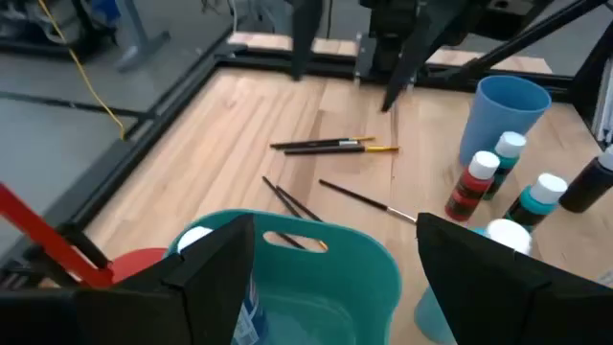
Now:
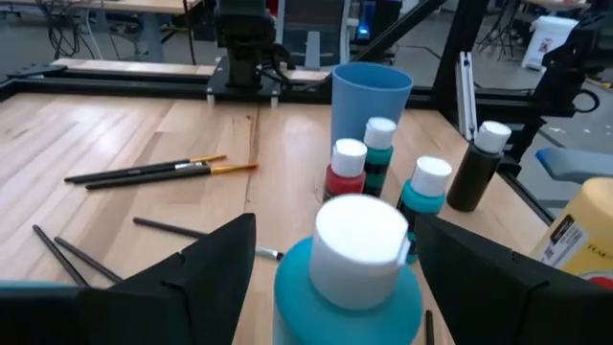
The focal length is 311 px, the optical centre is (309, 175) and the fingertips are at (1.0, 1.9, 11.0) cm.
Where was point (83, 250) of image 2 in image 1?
[294, 197]
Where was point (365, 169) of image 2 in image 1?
[494, 173]
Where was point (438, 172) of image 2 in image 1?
[555, 189]
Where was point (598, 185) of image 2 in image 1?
out of view
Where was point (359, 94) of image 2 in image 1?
[499, 112]
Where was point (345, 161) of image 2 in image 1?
[481, 169]
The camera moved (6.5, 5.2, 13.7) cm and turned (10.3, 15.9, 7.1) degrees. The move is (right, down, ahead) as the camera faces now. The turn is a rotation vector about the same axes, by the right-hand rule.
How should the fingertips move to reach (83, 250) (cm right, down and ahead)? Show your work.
In image 1: (294, 197)
Lens distortion: small
With the camera's turn undone = (294, 197) rotated by (-10.3, -15.9, -7.1) degrees = (209, 265)
Disparity in x = 209 − 83 = 126 px
Pixels from centre = 209 − 309 = -100 px
Depth = (focal length × move right − pixels from centre × move ahead) ÷ disparity = (311 × 6.5 − (-100) × 13.7) ÷ 126 = (2021.5 − (-1370)) ÷ 126 = 3391.5 ÷ 126 = 26.9 cm
Right of the camera ≈ -19.8 cm
Down from the camera ≈ 6.6 cm
From the fingertips = (right, down, depth) − fingertips = (-19.8, 6.6, 26.9) − (1.0, 1.9, 11.0) = (-20.8, 4.7, 15.9) cm
Between the fingers? no
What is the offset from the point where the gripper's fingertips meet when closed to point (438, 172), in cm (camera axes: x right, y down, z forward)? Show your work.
In image 1: (555, 189)
Lens distortion: small
With the camera's turn undone = (555, 189) rotated by (-10.3, -15.9, -7.1) degrees = (443, 218)
Disparity in y = 218 − 172 = 46 px
Pixels from centre = 218 − 175 = 43 px
Depth = (focal length × move down − pixels from centre × move ahead) ÷ disparity = (311 × 5.2 − 43 × 13.7) ÷ 46 = (1617.2 − 589.1) ÷ 46 = 1028.1 ÷ 46 = 22.3 cm
Right of the camera = (x − centre x) × depth ÷ focal length = (438 − 309) × 22.3 ÷ 311 = 9.2 cm
Down from the camera = (y − centre y) × depth ÷ focal length = (172 − 175) × 22.3 ÷ 311 = -0.2 cm
From the fingertips = (right, down, depth) − fingertips = (9.2, -0.2, 22.3) − (1.0, 1.9, 11.0) = (8.2, -2.1, 11.3) cm
Between the fingers? no
